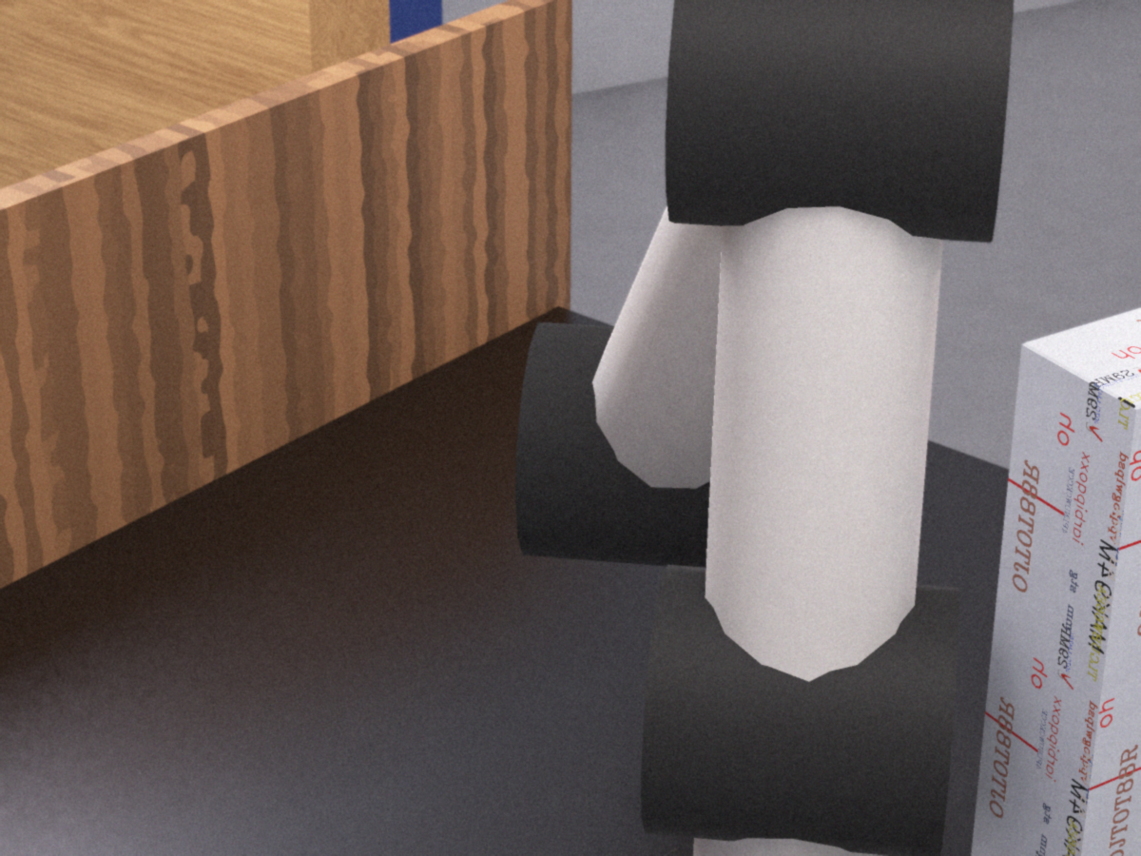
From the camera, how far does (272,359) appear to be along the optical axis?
1.398 metres

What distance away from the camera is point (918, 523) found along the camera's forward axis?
3.021 feet

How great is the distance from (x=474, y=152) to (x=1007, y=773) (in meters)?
0.644

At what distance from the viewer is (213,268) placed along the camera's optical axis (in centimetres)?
134.0

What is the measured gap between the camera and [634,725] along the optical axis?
1188mm

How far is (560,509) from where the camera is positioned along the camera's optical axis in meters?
1.057

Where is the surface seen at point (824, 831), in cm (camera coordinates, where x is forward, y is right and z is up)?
(93.0, 9.3, -14.7)

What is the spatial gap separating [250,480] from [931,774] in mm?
578

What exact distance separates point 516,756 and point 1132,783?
1.101 ft

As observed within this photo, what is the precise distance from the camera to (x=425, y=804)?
1.133m

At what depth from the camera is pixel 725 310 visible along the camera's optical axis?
35.17 inches

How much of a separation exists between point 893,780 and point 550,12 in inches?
27.62

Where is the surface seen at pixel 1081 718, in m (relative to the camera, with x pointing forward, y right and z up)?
(0.900, 0.180, -0.102)

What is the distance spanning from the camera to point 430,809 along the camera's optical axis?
1.129m

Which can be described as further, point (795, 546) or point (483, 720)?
point (483, 720)

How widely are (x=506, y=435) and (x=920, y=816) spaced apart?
564 mm

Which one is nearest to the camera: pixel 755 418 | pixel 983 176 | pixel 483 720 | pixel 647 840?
pixel 983 176

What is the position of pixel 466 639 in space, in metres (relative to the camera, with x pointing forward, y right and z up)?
(1.252, -0.051, -0.104)

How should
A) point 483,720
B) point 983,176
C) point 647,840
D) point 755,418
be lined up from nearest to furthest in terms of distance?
point 983,176, point 755,418, point 647,840, point 483,720

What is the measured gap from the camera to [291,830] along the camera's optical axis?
1.115 m

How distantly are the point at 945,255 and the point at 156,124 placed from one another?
1488 millimetres

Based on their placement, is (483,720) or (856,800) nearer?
(856,800)

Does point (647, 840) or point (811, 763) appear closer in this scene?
point (811, 763)
